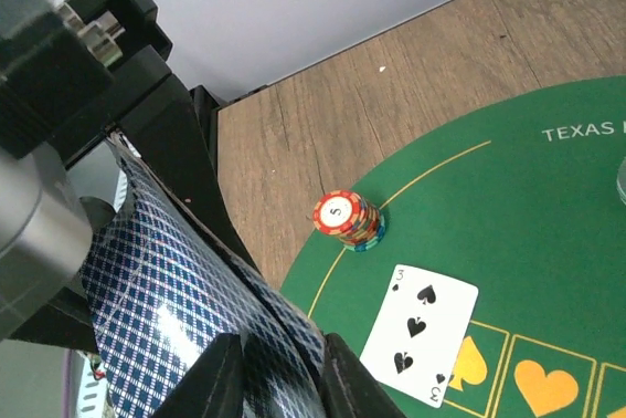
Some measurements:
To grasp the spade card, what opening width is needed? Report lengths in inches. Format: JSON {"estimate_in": 2.3}
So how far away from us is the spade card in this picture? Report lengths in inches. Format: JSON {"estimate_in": 11.8}
